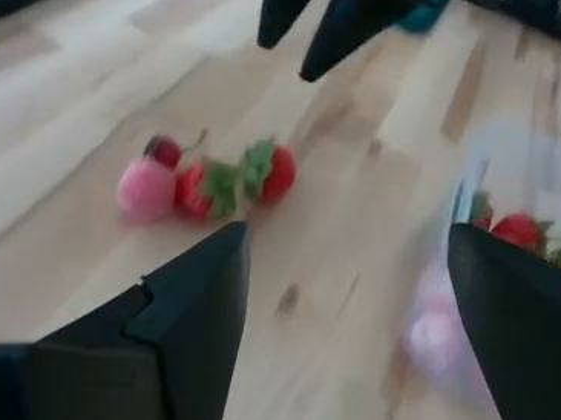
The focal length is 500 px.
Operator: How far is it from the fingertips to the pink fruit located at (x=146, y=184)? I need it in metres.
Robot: 0.180
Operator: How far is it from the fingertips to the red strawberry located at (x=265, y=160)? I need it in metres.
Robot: 0.186
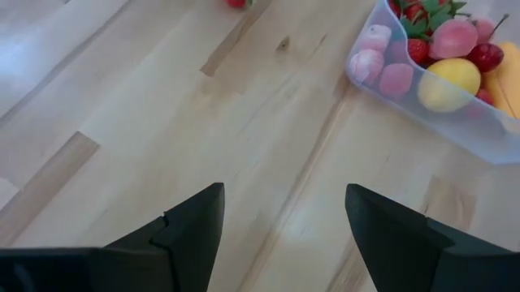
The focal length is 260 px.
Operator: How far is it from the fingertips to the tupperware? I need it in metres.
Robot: 0.207
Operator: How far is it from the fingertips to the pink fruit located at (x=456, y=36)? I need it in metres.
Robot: 0.211
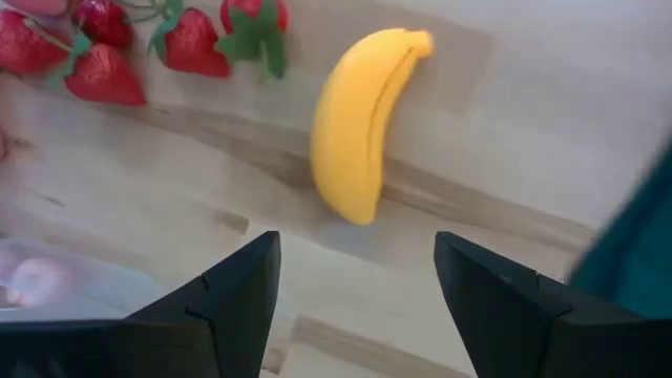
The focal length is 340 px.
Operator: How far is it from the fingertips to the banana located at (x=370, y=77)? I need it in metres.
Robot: 0.079
